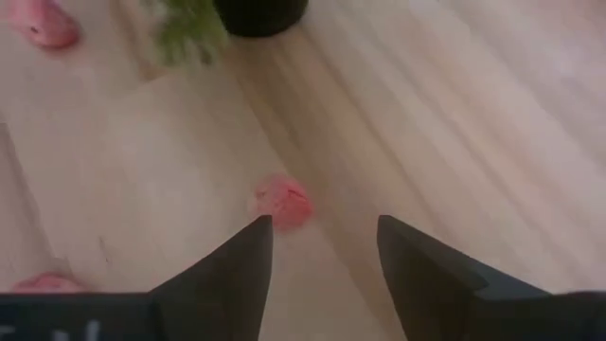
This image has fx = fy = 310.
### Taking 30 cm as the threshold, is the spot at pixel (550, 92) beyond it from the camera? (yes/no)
No

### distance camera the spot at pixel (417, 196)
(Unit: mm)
152 mm

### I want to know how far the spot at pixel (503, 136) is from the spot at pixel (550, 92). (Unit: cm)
4.4 cm

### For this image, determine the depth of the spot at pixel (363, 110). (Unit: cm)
16.6 cm

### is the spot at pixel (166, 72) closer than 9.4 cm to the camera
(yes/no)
No

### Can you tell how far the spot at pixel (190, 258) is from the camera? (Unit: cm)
14.1 cm

